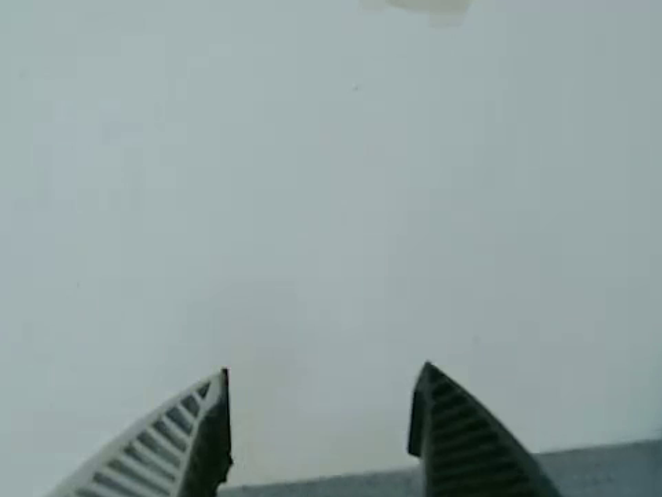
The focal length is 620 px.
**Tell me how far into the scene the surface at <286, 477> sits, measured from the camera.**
The surface at <286, 477> sits about 456 millimeters away.

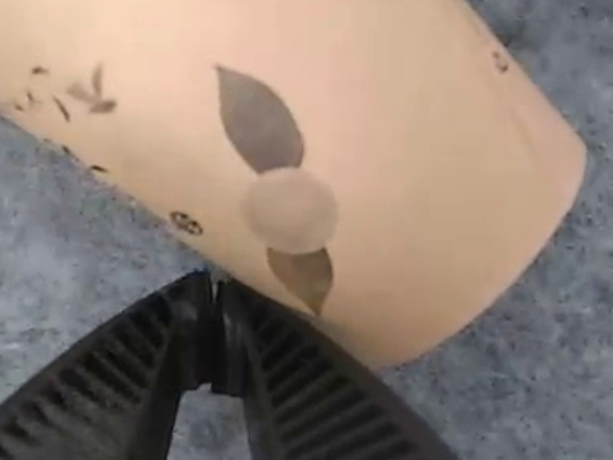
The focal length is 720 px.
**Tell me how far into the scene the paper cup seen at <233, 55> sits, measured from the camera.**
The paper cup seen at <233, 55> sits about 95 millimeters away.

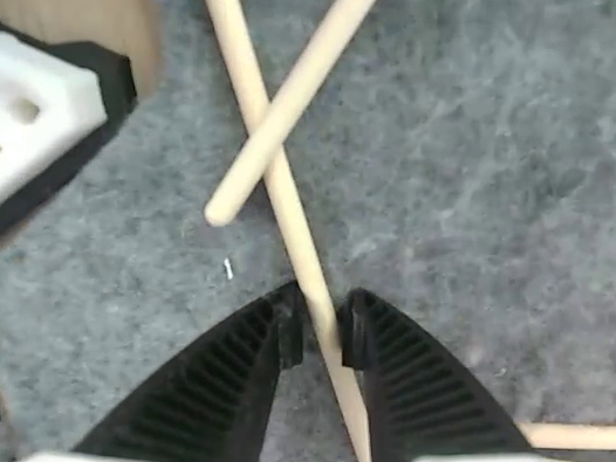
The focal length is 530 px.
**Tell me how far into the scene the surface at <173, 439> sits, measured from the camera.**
The surface at <173, 439> sits about 86 millimeters away.

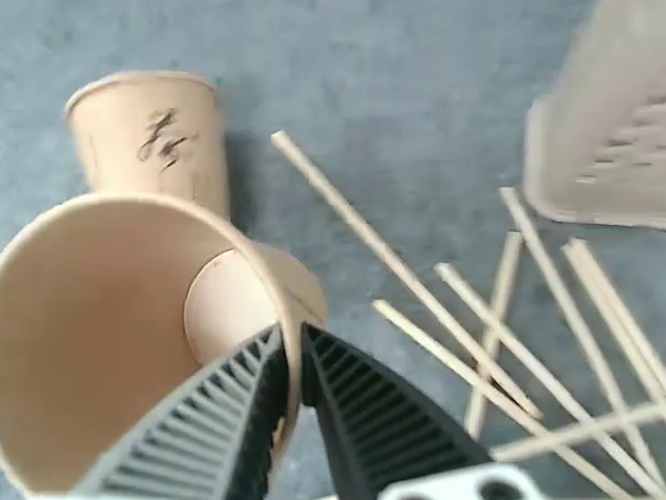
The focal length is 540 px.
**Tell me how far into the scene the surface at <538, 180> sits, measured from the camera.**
The surface at <538, 180> sits about 269 millimeters away.

